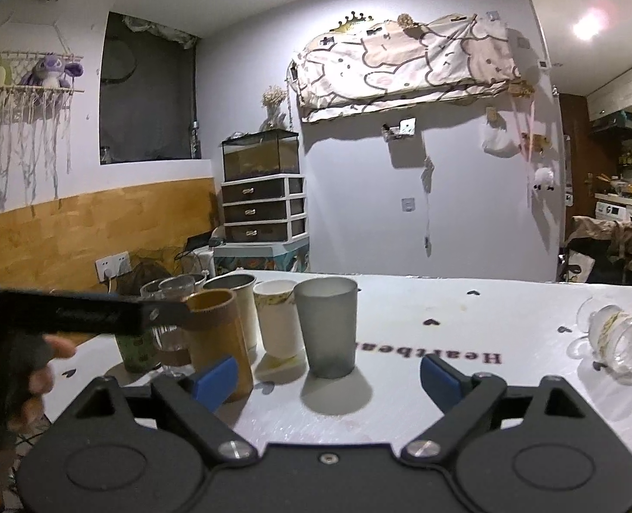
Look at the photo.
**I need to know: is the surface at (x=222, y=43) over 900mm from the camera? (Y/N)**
Y

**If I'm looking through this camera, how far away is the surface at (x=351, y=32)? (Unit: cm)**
116.4cm

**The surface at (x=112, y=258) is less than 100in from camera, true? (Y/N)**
Y

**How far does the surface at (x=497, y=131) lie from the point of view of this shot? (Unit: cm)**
102.5cm

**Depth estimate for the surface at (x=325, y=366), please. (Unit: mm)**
364mm

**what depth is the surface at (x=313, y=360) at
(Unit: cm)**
37.2cm

